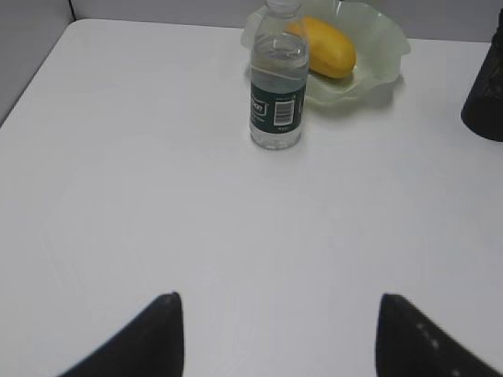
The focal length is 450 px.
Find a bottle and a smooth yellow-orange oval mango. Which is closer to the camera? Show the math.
Bottle: at (280, 54), depth ≈ 41.6 cm
Smooth yellow-orange oval mango: at (333, 57), depth ≈ 56.9 cm
Depths: 41.6 < 56.9
Closer: bottle
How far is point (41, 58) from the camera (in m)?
0.608
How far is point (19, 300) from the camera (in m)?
0.372
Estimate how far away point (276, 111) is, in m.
0.454
